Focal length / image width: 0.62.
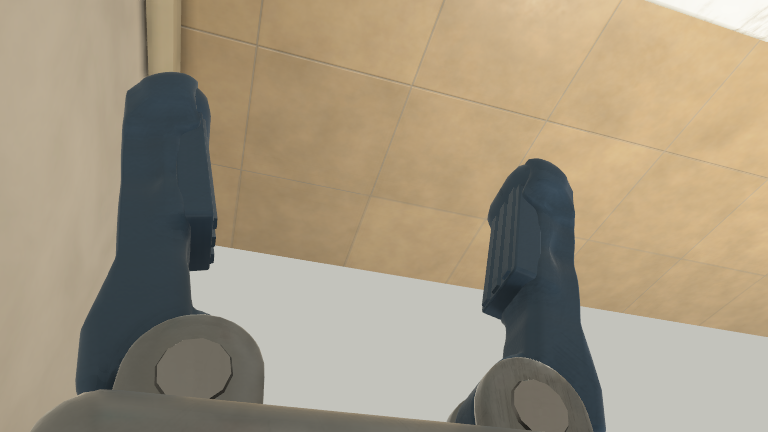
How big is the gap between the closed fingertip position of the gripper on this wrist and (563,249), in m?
0.053

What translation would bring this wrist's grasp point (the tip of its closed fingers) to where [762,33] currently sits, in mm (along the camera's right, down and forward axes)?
(452, -200, 451)

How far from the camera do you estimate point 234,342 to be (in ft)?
0.219

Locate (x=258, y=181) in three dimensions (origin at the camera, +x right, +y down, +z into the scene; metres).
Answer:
(-0.478, -0.132, 1.849)

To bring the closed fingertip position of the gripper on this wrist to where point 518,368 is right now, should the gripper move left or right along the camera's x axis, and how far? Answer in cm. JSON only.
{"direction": "right", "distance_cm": 2.7}

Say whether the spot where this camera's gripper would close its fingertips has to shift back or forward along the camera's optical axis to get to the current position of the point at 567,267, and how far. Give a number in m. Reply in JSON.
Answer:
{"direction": "back", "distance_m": 0.019}

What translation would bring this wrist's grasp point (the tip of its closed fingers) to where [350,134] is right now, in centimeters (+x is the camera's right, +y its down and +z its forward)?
(-11.3, -27.2, 159.1)

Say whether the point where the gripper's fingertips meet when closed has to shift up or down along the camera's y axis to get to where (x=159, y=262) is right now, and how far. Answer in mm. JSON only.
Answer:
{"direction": "down", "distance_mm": 23}

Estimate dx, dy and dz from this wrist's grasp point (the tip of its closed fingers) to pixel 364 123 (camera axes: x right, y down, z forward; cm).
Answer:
(-6.3, -30.5, 156.1)

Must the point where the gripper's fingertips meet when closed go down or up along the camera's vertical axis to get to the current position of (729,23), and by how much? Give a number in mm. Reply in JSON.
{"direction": "up", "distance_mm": 208}

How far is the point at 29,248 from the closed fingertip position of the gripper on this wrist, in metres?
1.069

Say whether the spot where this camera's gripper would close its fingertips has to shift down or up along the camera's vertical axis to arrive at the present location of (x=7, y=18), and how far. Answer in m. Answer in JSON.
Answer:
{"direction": "up", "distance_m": 0.283}

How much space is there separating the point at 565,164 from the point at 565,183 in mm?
1848

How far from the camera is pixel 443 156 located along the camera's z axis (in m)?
1.794

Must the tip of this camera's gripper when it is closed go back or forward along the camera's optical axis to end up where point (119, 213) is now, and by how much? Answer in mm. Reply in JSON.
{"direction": "back", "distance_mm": 43}

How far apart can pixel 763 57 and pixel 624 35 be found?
486mm

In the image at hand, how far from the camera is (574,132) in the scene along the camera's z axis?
1738 mm

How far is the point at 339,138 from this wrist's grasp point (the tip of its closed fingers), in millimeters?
1629

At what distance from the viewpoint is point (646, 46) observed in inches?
59.81

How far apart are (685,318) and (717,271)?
0.398 meters
